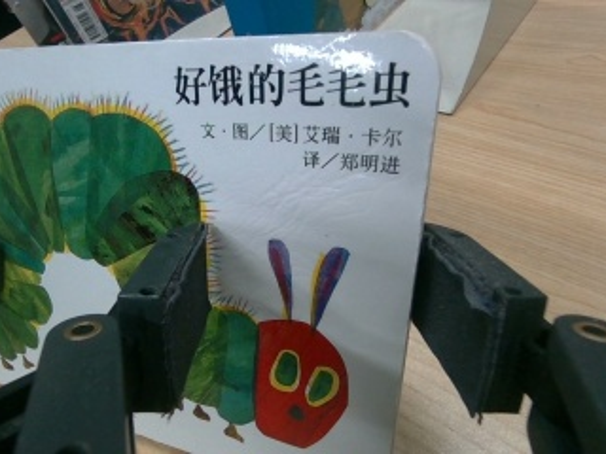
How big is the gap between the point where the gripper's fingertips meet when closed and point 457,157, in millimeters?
128

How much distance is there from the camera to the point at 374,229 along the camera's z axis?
84mm

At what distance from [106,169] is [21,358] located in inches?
4.03

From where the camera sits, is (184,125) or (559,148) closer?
(184,125)

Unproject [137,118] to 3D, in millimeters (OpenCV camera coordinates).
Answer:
(-38, -25, 92)

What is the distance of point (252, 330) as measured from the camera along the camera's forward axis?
0.324 feet

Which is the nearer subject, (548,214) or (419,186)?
(419,186)

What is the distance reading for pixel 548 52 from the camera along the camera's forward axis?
0.249m

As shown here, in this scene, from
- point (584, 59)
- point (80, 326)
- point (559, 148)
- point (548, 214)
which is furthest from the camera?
point (584, 59)

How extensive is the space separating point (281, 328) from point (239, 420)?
0.037 metres

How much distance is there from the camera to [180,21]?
1.203 ft

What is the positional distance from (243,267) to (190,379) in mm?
39

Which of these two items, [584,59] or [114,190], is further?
[584,59]

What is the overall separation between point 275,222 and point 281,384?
42mm

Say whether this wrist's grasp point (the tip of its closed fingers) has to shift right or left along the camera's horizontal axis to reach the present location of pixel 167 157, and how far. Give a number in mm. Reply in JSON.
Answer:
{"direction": "left", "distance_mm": 32}

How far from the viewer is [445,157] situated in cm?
21.0

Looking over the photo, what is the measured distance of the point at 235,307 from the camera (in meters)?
0.098

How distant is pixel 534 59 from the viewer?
0.811 ft

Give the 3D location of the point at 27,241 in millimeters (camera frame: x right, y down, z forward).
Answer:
(-84, 4, 119)

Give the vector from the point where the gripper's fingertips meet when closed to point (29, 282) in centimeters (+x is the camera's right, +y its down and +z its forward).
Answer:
(-8.9, 1.2, 1.4)

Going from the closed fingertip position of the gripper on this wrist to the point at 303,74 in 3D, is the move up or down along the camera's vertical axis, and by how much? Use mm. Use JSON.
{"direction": "up", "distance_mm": 36}

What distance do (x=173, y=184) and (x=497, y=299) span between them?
0.070m

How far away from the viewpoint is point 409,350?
0.153 meters

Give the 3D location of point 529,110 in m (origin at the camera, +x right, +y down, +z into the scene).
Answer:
(0.117, -0.060, 0.221)

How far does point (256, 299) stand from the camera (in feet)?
0.315

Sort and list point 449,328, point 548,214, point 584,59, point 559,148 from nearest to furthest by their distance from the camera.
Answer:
1. point 449,328
2. point 548,214
3. point 559,148
4. point 584,59

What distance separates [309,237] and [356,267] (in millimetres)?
12
